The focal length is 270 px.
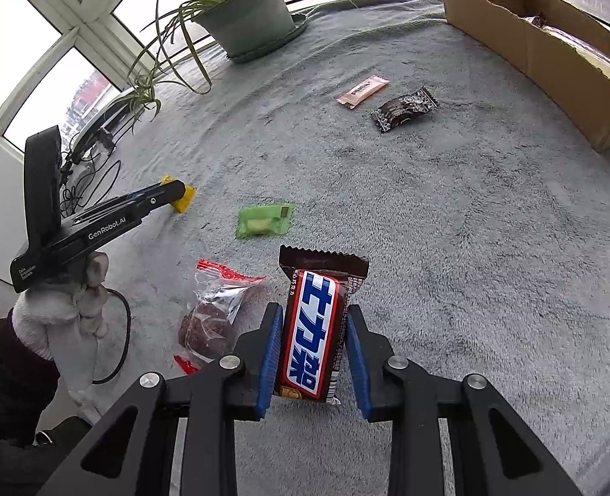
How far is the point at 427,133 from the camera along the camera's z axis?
0.159 metres

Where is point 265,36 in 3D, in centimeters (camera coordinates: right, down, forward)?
(-5.9, -30.7, 29.5)

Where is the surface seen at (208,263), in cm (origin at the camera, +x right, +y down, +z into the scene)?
(-6.5, 1.0, 17.3)

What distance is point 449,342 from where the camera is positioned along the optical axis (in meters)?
0.109

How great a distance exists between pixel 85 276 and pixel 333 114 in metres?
0.250

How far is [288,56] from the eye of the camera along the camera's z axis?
0.286 metres

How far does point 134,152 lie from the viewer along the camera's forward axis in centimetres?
37.7

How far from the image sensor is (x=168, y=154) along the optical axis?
30.3cm

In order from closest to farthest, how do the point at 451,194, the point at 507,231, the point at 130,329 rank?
the point at 507,231 → the point at 451,194 → the point at 130,329

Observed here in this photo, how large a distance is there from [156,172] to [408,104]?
0.299 m

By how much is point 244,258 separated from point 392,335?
10.9 cm

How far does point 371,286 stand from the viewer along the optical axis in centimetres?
13.8

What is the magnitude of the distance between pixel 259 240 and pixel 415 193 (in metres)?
0.106

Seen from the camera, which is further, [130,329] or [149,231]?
[149,231]

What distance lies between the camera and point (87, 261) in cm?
16.6

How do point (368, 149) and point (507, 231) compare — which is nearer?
point (507, 231)

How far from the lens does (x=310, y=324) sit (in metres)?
0.100

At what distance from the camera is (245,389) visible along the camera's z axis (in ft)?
0.225

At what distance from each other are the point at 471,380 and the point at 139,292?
0.263 m

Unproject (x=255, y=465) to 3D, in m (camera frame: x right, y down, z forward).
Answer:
(-0.031, 0.131, 0.119)

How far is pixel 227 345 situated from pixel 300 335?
0.063 metres

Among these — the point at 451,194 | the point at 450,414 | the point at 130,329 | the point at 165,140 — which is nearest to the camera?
the point at 450,414

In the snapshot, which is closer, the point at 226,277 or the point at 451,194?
the point at 451,194
